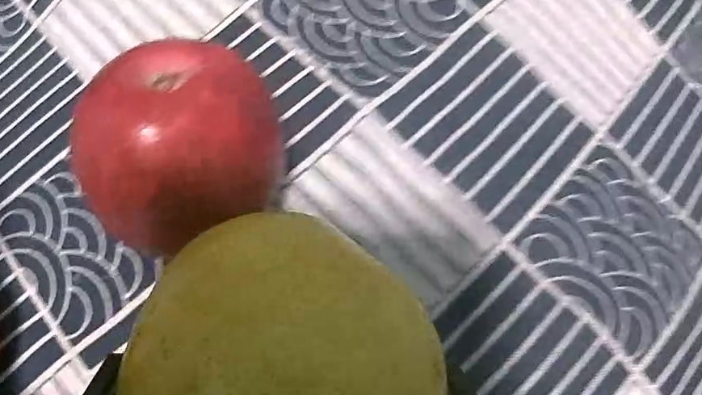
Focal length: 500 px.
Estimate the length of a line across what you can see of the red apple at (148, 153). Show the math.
Physical span ≈ 6.3 cm
Endpoints: (80, 187), (269, 94)
Span in pixels = √((269 − 80)² + (187 − 94)²) = 211 px
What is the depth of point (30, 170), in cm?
19.3
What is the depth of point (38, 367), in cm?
16.5
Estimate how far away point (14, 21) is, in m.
0.212
